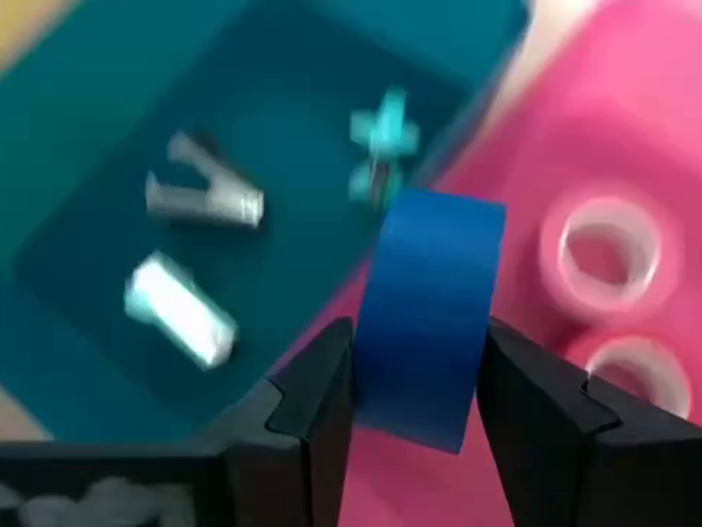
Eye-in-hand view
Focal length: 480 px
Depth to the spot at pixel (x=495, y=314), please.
230 millimetres.
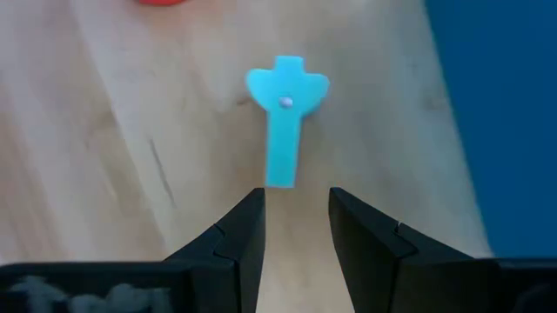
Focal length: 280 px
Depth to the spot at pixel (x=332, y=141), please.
139 millimetres.
